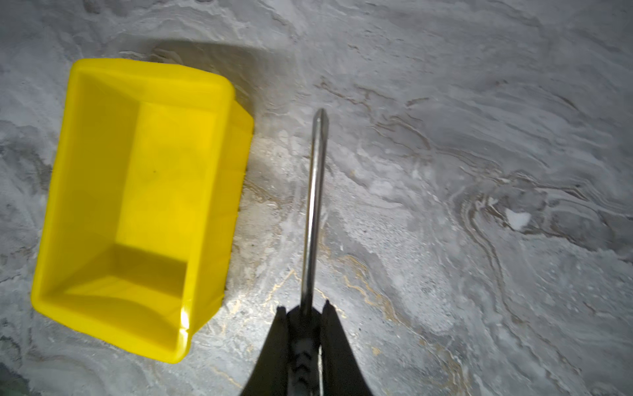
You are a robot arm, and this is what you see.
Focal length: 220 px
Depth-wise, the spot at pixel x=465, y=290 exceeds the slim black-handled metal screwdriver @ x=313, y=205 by 13.9 centimetres.
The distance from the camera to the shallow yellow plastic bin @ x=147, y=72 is 20.9 centimetres.
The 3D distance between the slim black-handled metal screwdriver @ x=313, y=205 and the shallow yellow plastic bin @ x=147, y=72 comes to 22.8 centimetres.
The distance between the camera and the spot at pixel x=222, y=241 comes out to 23.8 centimetres.
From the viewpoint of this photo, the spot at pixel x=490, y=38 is 22.9 centimetres away.
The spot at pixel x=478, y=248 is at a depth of 22.4 centimetres.
